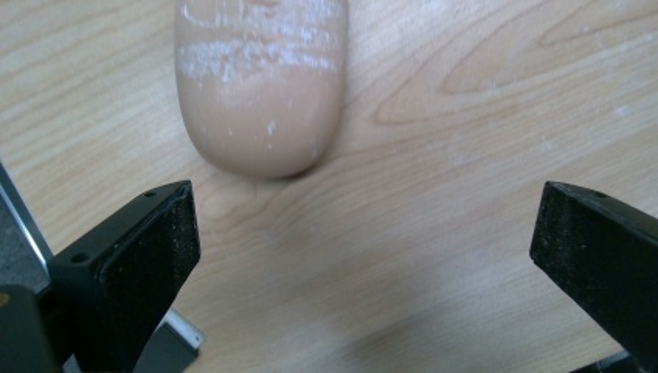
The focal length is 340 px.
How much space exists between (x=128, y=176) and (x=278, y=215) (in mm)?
64

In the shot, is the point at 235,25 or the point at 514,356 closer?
the point at 235,25

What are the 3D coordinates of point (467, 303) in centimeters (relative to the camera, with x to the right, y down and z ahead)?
(5.6, 4.7, 13.6)

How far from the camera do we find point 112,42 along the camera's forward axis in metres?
0.131

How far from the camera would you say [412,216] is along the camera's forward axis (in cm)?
13.3

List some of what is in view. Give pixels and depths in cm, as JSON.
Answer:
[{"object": "soap bar", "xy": [261, 86], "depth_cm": 10.3}]

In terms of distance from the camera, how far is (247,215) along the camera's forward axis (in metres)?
0.136

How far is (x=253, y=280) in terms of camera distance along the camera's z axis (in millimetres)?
139

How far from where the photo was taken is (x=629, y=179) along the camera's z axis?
5.00 inches

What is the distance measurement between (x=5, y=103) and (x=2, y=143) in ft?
0.054

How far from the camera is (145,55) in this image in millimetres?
131

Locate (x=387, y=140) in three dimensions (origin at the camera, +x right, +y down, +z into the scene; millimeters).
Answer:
(22, -18, 130)

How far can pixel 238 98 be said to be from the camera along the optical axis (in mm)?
104

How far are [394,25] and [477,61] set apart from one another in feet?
0.110

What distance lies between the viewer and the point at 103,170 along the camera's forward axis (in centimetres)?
13.7

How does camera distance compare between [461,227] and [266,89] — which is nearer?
[266,89]

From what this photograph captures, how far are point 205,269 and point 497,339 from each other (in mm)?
124
